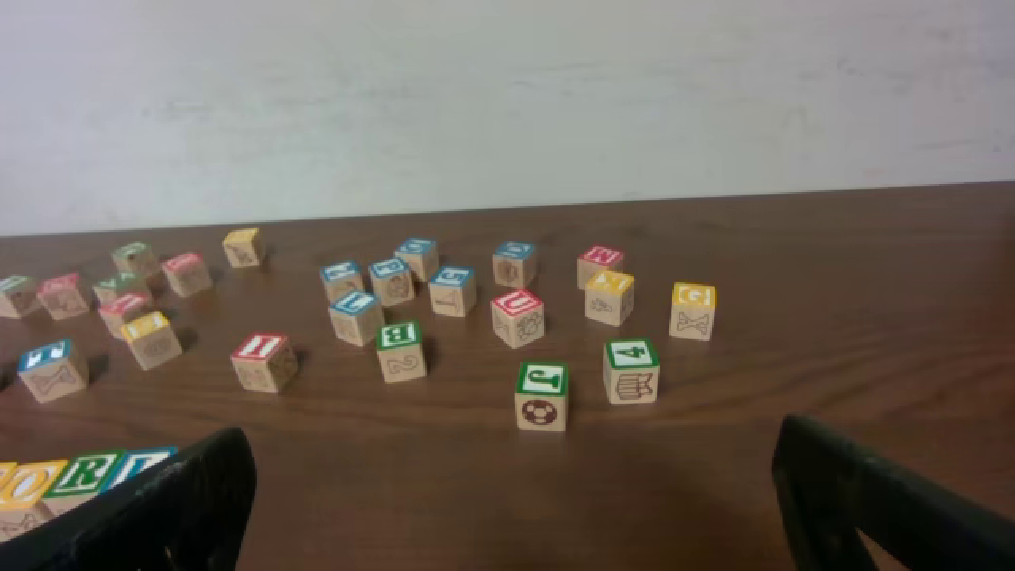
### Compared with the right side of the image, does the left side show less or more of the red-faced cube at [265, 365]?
More

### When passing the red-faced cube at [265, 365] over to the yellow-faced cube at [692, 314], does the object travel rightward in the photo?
Yes

